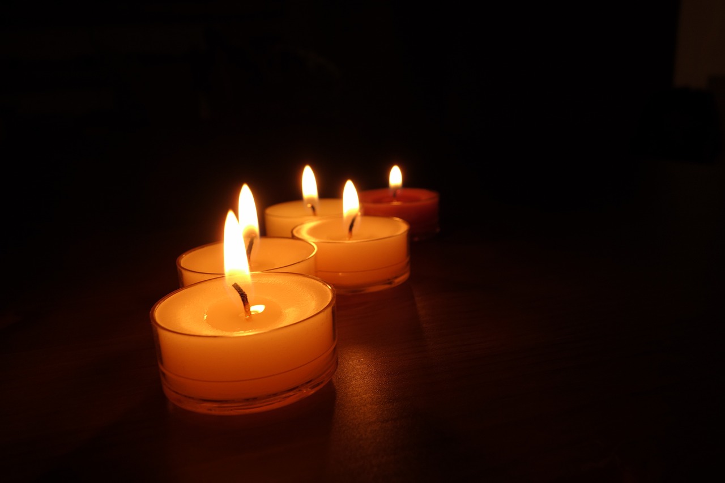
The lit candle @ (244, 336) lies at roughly 15.9 centimetres from the camera.
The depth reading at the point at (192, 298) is 18.2 centimetres.
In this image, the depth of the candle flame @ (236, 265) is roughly 18.4 centimetres.
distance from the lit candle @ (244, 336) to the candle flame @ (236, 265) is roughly 2.9 centimetres
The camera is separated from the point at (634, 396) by 16.1 centimetres.
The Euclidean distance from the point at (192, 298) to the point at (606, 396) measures 9.3 centimetres.
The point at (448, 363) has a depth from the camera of 17.6 centimetres.
